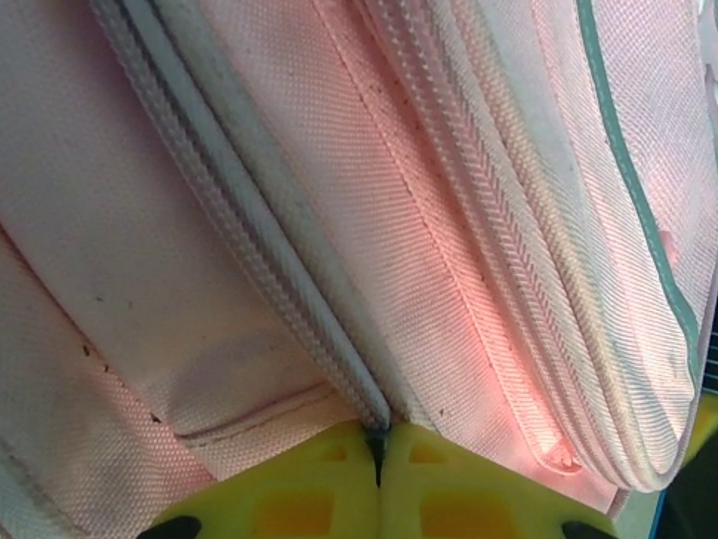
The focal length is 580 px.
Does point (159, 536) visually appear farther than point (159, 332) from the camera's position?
No

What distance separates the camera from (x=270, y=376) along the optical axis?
0.09 meters

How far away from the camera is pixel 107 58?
0.238ft

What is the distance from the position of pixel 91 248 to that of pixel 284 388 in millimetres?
36

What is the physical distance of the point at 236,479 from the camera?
0.239 ft

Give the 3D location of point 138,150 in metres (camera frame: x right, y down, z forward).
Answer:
(-0.029, -0.016, 0.077)

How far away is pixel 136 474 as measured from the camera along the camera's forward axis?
83mm

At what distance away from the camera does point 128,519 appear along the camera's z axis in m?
0.08

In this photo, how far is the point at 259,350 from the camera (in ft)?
0.30

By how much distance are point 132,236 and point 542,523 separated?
62 mm

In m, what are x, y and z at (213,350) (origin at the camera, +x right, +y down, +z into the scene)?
(-0.022, 0.012, 0.088)

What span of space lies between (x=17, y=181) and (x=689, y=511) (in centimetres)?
23.7

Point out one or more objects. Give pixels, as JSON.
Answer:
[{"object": "white piping cord", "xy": [212, 135]}]

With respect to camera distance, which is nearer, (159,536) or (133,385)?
(159,536)

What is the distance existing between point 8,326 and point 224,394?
31 millimetres

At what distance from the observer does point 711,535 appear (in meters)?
0.20

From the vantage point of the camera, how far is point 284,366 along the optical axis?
0.301ft
